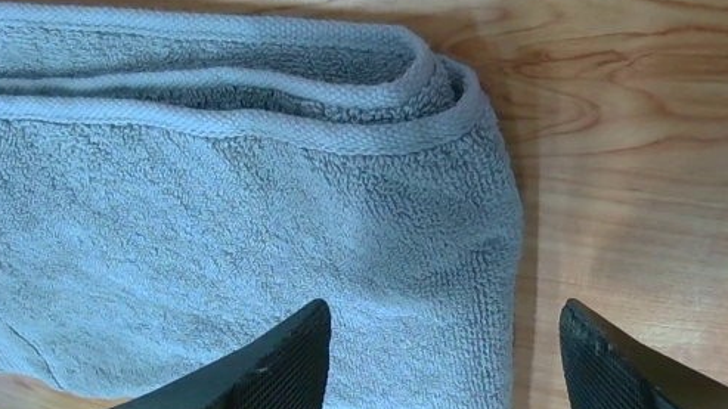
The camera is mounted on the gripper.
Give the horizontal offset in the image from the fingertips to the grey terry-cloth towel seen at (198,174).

Should be 2.8in to the left.

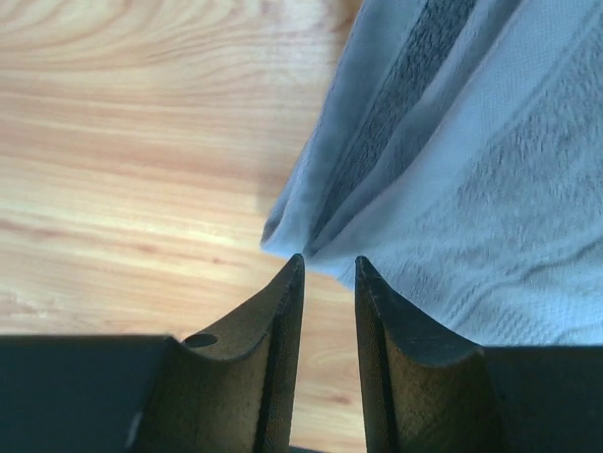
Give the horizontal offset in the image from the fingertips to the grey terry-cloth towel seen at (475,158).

Should be 2.0in to the right.

